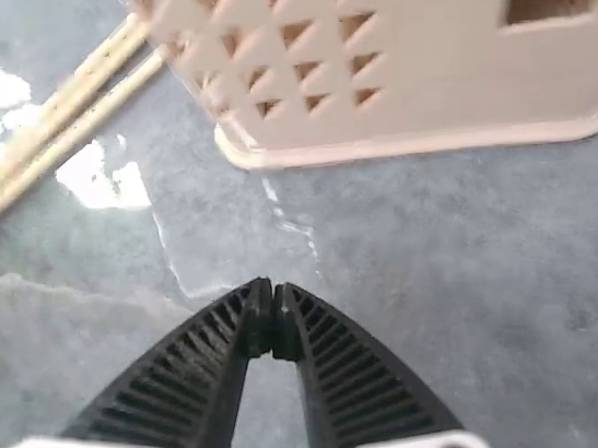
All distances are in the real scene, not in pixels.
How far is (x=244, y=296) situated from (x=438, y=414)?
0.061m

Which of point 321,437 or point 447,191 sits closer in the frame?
point 321,437

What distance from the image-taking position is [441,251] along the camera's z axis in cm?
16.3

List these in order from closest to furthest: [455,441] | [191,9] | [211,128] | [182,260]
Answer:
[455,441]
[191,9]
[182,260]
[211,128]

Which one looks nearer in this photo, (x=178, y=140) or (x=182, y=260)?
(x=182, y=260)

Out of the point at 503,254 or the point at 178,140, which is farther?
the point at 178,140

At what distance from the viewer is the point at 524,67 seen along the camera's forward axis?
0.451ft

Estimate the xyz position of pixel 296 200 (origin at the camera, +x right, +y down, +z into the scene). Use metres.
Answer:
(-0.001, -0.009, 0.182)

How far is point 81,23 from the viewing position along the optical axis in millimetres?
244

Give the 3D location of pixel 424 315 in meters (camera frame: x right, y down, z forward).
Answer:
(0.040, 0.029, 0.156)

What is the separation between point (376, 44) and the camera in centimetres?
12.8

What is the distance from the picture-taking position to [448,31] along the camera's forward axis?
0.124m

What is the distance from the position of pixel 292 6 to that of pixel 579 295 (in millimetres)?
119

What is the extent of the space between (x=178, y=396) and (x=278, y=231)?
96mm

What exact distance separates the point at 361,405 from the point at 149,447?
3.5cm

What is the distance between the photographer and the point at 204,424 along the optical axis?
0.268 ft

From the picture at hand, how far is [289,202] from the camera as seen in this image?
182mm

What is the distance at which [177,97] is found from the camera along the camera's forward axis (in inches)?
8.35

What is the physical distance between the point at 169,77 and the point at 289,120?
84 mm

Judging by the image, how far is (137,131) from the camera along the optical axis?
0.687ft

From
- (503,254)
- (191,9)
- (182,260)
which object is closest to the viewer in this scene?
(191,9)

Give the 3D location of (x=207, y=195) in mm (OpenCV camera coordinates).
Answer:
(-35, -11, 190)

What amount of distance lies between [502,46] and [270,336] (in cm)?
9.7
